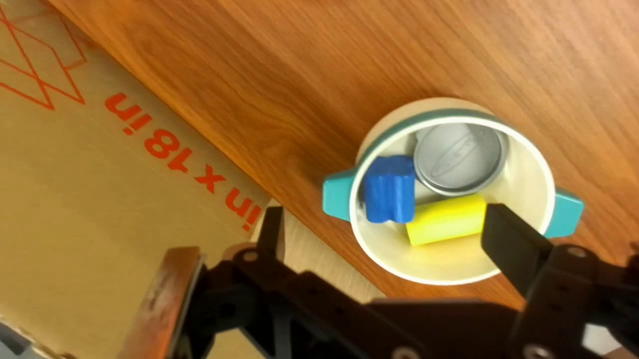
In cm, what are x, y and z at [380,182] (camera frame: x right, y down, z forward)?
(4.4, 0.2, 26.0)

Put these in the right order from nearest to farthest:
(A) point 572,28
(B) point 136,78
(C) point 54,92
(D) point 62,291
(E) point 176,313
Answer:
(E) point 176,313
(D) point 62,291
(A) point 572,28
(C) point 54,92
(B) point 136,78

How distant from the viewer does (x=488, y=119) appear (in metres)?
0.213

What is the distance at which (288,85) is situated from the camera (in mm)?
277

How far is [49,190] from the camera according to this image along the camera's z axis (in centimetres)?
23.2

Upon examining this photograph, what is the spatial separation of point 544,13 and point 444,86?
73 mm

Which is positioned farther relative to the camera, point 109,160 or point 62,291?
point 109,160

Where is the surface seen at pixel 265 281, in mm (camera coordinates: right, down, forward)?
(-14, 28, 100)

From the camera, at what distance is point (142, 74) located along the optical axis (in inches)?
11.41

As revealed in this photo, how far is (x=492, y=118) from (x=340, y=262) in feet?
0.682

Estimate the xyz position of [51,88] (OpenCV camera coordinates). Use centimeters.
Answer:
(-19.3, -6.6, 26.5)

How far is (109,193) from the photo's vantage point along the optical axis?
0.257 meters

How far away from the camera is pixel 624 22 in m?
0.231

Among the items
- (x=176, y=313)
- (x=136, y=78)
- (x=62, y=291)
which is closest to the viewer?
(x=176, y=313)

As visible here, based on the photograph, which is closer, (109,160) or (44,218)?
(44,218)

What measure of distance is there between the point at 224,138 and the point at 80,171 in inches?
4.10

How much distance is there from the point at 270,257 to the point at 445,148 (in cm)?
20.4

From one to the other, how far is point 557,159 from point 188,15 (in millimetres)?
292

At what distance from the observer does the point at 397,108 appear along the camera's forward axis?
0.274m

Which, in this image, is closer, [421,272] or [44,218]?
[44,218]

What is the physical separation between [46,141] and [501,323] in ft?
0.924

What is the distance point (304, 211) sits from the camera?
1.073ft

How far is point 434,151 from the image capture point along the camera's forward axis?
28.0 cm
